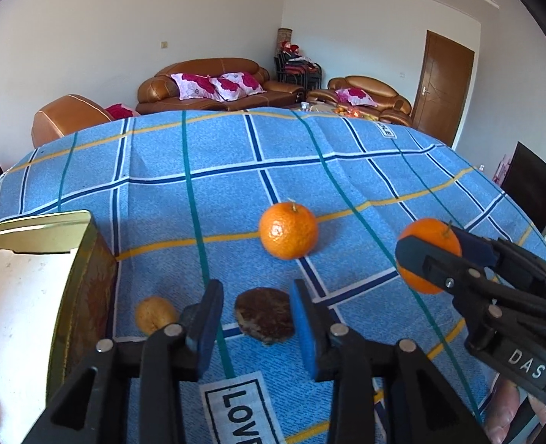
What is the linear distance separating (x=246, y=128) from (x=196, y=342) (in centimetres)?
23.8

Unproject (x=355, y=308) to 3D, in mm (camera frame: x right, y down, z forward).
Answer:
(60, 62, 152)

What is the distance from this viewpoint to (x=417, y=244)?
103 mm

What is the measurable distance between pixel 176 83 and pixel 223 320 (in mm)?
2434

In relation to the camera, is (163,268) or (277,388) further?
(163,268)

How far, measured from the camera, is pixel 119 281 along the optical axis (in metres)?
0.144

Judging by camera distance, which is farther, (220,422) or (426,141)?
(426,141)

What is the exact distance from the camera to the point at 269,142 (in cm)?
25.6

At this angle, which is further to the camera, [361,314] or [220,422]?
[361,314]

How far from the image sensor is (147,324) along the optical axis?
0.364ft

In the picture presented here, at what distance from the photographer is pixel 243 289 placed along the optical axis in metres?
0.154

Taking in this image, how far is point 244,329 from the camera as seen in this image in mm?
116

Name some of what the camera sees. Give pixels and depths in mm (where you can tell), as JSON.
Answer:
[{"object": "small yellowish fruit", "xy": [154, 314], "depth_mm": 115}, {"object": "loose orange", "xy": [288, 230], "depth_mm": 164}, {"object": "open gold tin", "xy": [35, 291]}, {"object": "dark brown round fruit", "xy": [264, 319], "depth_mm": 115}]

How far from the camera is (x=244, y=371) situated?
11.2 cm

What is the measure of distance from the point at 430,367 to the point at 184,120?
0.302 meters

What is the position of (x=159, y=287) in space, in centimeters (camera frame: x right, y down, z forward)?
(-8.0, 4.6, 14.5)

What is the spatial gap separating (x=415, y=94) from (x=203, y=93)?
3.285 m

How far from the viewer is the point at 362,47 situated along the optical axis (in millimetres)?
2824
